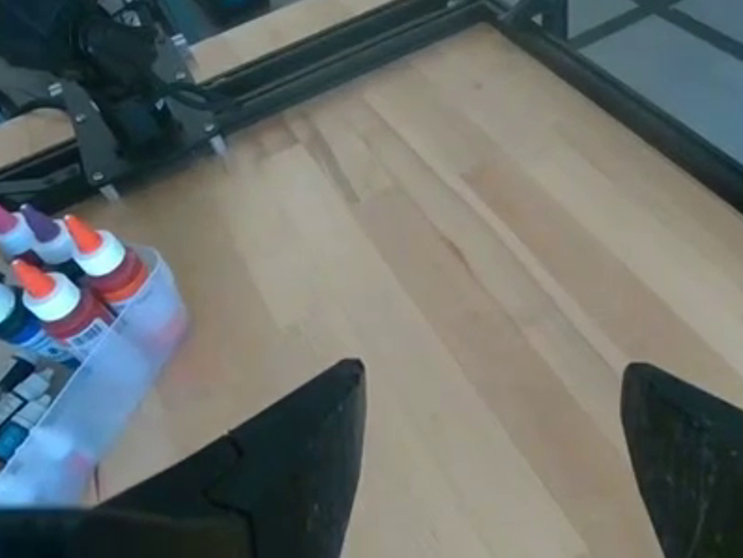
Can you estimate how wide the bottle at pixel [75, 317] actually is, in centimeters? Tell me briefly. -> Measured across, the bottle at pixel [75, 317] comes to 2.8 centimeters.
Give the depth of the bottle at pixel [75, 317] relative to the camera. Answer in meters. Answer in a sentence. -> From the viewpoint of this photo, the bottle at pixel [75, 317] is 0.373 meters away.
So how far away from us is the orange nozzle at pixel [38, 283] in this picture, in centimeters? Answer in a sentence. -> The depth of the orange nozzle at pixel [38, 283] is 35.6 centimeters.
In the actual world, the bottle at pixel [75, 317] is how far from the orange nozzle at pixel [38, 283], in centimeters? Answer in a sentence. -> The vector from the bottle at pixel [75, 317] to the orange nozzle at pixel [38, 283] has a length of 2.9 centimeters.
